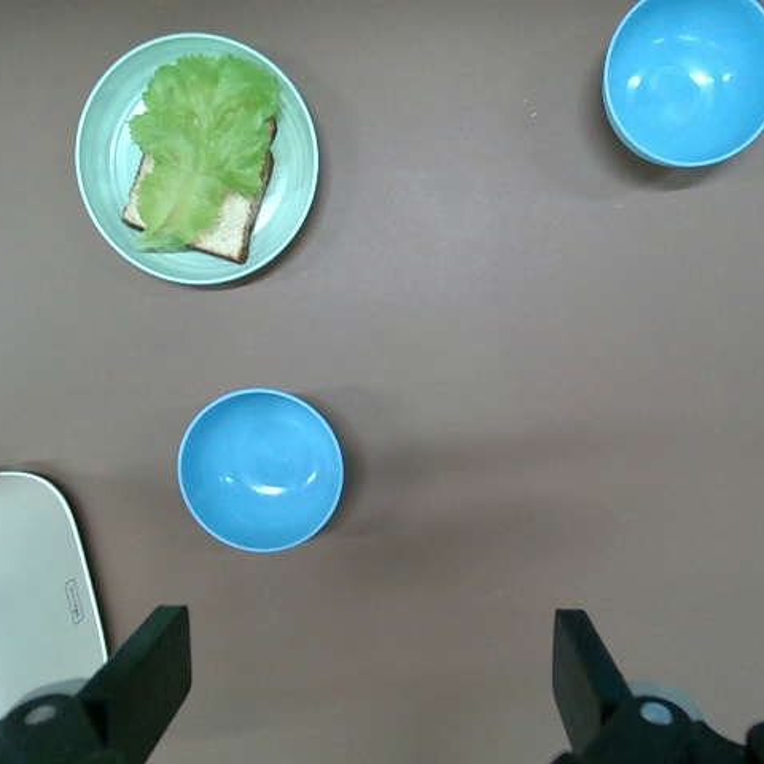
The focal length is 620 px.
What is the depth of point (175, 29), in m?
0.518
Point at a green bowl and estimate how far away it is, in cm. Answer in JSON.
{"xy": [107, 150], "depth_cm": 51.5}
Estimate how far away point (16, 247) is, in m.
0.537
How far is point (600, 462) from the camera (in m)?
0.545
